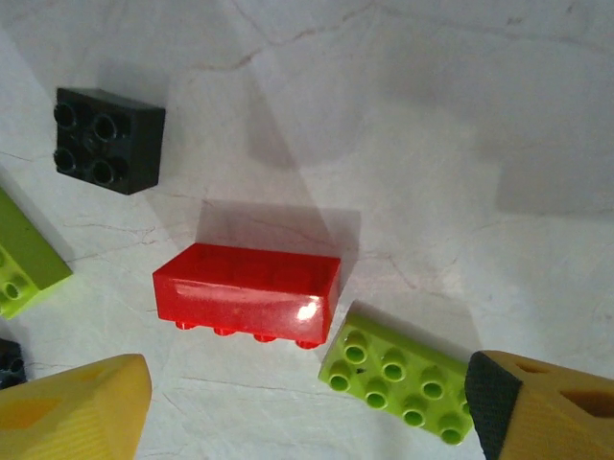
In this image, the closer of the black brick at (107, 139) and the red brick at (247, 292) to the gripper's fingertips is the red brick.
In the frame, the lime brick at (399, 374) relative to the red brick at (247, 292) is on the right.
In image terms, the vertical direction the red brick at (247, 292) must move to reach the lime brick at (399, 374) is down.
